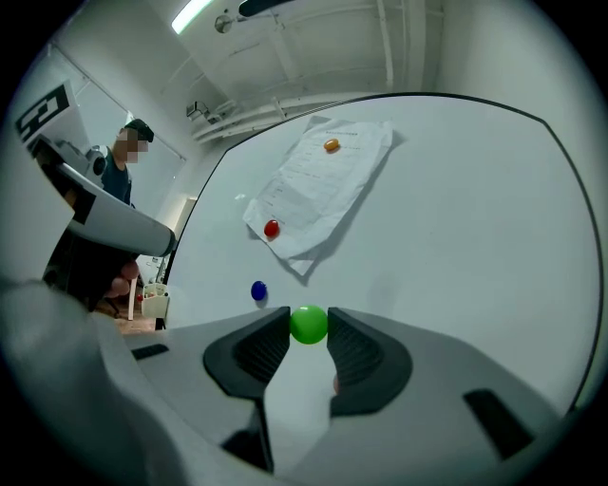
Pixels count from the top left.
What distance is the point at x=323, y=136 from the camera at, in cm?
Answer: 26.3
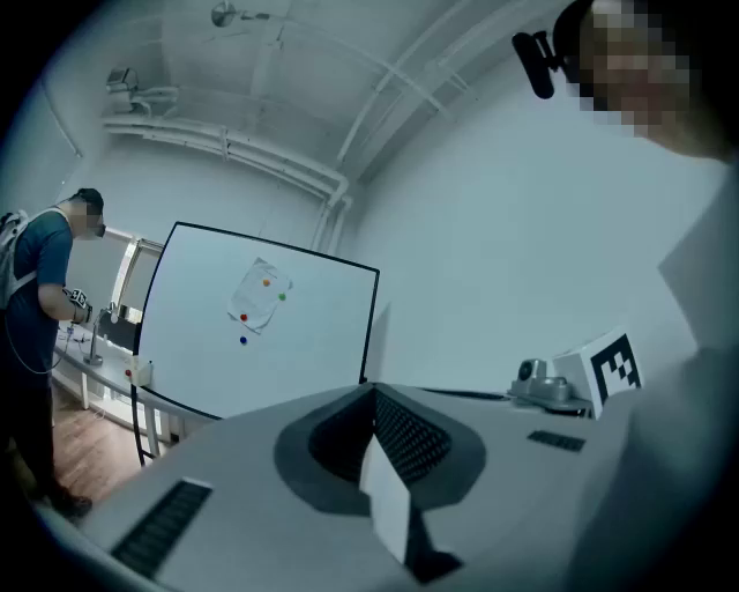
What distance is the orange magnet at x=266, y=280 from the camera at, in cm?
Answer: 74.7
